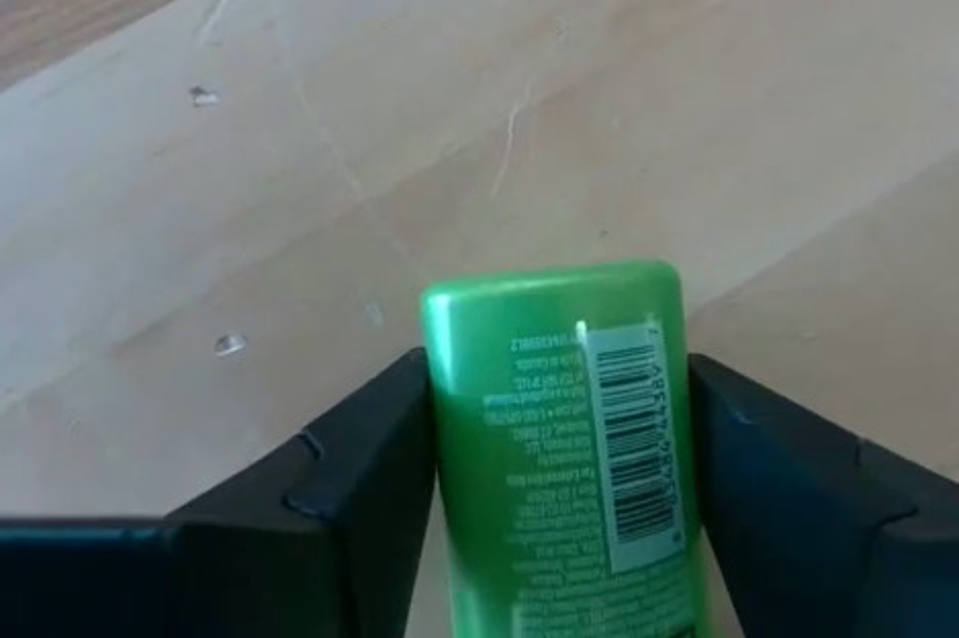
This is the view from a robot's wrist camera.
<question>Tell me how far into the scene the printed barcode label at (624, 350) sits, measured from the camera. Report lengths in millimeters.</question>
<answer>78 mm</answer>
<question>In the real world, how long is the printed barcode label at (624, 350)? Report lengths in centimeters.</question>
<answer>2.8 cm</answer>
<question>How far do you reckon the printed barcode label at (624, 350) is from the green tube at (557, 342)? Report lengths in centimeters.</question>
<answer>0.8 cm</answer>
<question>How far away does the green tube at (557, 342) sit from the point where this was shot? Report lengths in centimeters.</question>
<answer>7.7 cm</answer>
